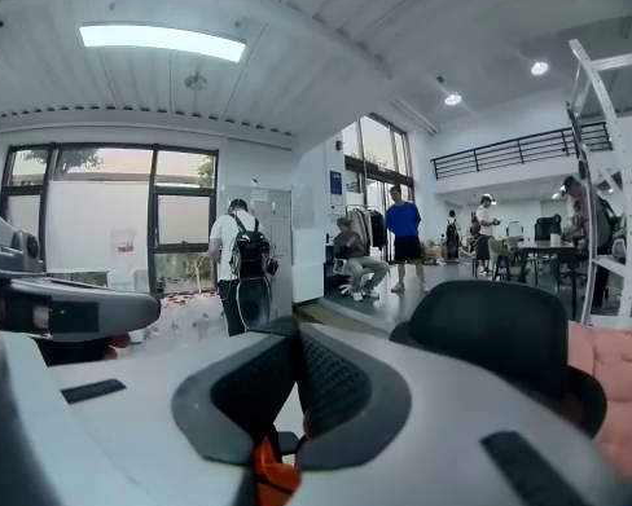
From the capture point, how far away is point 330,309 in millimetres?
2672

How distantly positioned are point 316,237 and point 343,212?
3.836 feet

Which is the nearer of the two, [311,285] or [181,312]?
[181,312]

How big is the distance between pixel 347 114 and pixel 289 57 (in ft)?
3.22

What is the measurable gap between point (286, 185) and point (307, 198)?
1.450ft

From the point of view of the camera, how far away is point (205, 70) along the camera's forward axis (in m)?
1.27

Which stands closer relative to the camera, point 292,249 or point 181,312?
point 181,312

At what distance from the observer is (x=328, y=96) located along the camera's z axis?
1.95 metres

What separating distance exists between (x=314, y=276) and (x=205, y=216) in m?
1.88

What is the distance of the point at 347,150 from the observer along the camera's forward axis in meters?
4.19

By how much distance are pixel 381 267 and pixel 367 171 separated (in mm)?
2865

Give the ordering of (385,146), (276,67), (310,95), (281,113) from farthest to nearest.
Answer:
(385,146) → (281,113) → (310,95) → (276,67)

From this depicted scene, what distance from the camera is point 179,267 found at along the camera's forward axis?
2507 millimetres

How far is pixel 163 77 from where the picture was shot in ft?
3.89

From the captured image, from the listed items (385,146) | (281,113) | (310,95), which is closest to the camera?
(310,95)

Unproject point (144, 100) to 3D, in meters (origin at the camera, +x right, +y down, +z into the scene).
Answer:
(-2.084, -1.831, 1.419)

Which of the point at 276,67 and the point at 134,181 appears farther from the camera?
the point at 134,181

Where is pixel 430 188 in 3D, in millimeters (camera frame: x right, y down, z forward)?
(3460, -1843, 5269)

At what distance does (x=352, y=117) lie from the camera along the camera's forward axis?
2.01 m

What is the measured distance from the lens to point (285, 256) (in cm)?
263.7

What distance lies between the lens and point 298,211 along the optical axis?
284.3cm

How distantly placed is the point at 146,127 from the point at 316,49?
244.4 centimetres

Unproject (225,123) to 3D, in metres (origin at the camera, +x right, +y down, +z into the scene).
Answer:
(-1.294, -1.875, 2.289)
